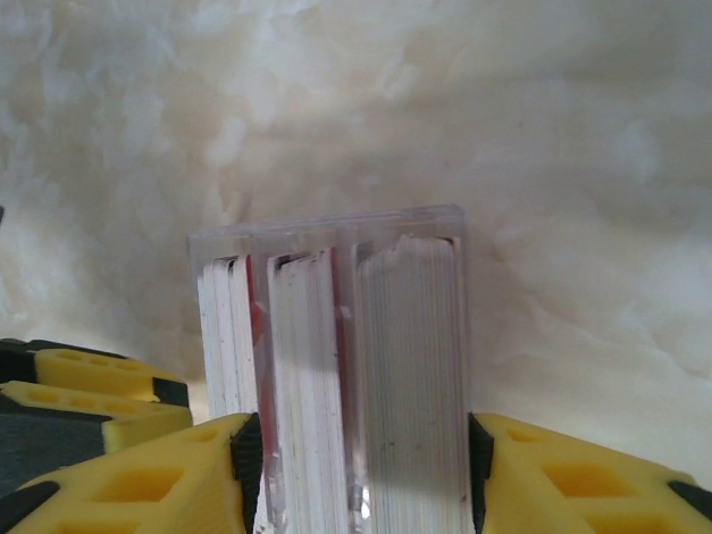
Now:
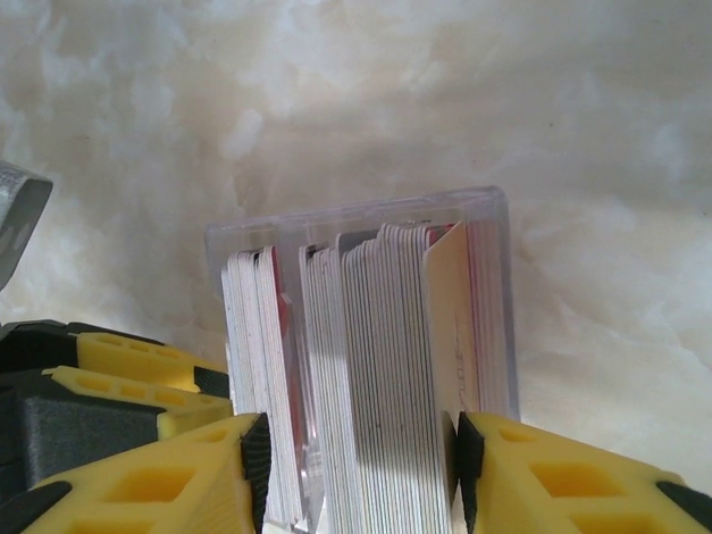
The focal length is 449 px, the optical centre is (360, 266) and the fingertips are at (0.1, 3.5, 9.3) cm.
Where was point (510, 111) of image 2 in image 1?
[480, 113]
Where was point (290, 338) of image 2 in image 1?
[264, 345]
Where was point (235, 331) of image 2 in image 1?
[209, 337]
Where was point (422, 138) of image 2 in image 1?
[395, 142]
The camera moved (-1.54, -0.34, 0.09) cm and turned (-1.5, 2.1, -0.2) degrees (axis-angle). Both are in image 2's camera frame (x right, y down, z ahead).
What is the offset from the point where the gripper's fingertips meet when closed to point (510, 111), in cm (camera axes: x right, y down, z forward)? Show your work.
In image 1: (480, 113)
Lens distortion: small
Corrected for the turn = (480, 113) rotated by (1.5, -2.1, 0.2) degrees = (464, 102)
Disparity in x = 464 - 510 = -46 px
Pixels from centre = 464 - 360 = 104 px
Depth = (focal length * move right - pixels from centre * move ahead) / disparity = (449 * (-1.54) - 104 * 0.09) / (-46) = (-691.46 - 9.36) / (-46) = -700.82 / (-46) = 15.2 cm
Right of the camera = (x - centre x) * depth / focal length = (510 - 360) * 15.2 / 449 = 5.1 cm
Down from the camera = (y - centre y) * depth / focal length = (111 - 266) * 15.2 / 449 = -5.2 cm
Offset = (right, down, depth) - fingertips = (5.1, -5.2, 15.2) - (0.1, 3.5, 9.3) = (5.0, -8.7, 5.9) cm
Between the fingers? no
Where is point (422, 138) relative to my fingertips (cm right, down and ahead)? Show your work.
In image 1: (395, 142)
Lens distortion: small
Corrected for the turn = (395, 142) rotated by (1.5, -2.1, 0.2) degrees = (379, 130)
Disparity in x = 379 - 422 = -43 px
Pixels from centre = 379 - 360 = 19 px
Depth = (focal length * move right - pixels from centre * move ahead) / disparity = (449 * (-1.54) - 19 * 0.09) / (-43) = (-691.46 - 1.71) / (-43) = -693.17 / (-43) = 16.1 cm
Right of the camera = (x - centre x) * depth / focal length = (422 - 360) * 16.1 / 449 = 2.2 cm
Down from the camera = (y - centre y) * depth / focal length = (138 - 266) * 16.1 / 449 = -4.6 cm
Offset = (right, down, depth) - fingertips = (2.2, -4.6, 16.1) - (0.1, 3.5, 9.3) = (2.1, -8.1, 6.8) cm
Between the fingers? no
